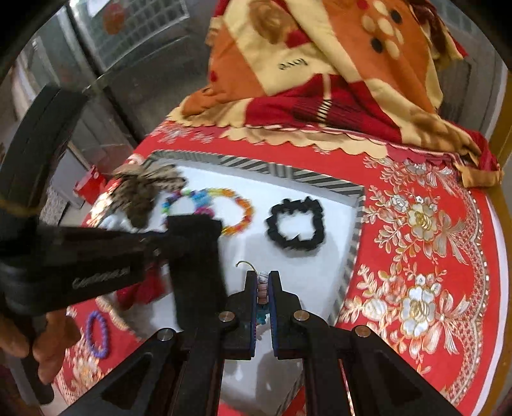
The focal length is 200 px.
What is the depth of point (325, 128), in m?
0.28
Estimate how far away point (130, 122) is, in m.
0.88
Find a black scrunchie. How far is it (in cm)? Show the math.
Pixel: (288, 207)
Edges: (267, 226), (323, 222)
Span in pixels = √((323 - 267)² + (226 - 222)²) = 56 px
True span ≈ 5.7 cm
Depth = focal length · true span / span in pixels = 200 · 5.7 / 56 = 20.4 cm
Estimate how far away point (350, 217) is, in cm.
19.7
